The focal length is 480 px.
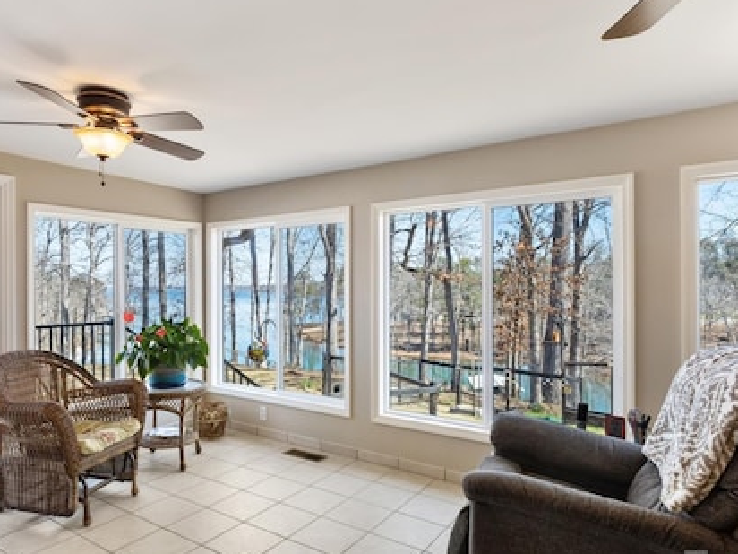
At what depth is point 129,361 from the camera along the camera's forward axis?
3598 mm

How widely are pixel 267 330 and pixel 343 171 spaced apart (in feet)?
5.58

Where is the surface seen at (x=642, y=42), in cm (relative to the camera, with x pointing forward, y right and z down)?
(212, 106, -94)

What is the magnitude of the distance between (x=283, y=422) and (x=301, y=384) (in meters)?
0.37

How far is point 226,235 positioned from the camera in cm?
483

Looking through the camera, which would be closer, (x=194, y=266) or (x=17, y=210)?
(x=17, y=210)

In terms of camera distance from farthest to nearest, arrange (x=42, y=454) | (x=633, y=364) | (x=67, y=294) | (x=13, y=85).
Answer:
(x=67, y=294)
(x=633, y=364)
(x=42, y=454)
(x=13, y=85)

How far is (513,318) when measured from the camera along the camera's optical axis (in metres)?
3.53

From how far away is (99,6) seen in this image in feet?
5.02

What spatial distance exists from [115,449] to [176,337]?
105 cm

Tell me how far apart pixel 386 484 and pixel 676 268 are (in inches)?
88.0

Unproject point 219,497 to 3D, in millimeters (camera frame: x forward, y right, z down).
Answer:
(3090, -1003, 1456)

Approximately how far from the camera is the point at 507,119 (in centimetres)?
297

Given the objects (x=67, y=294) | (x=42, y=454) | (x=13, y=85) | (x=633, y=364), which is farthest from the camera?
(x=67, y=294)

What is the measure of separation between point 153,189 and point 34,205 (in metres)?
1.12

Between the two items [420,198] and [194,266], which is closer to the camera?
[420,198]

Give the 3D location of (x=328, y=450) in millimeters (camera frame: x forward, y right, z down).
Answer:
(4090, -370, 1466)

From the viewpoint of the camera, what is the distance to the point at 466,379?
3.72m

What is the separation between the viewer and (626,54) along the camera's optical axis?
7.28 feet

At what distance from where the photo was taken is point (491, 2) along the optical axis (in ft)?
5.67

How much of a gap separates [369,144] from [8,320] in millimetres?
2844

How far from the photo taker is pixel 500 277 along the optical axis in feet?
11.7

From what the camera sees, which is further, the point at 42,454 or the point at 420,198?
the point at 420,198
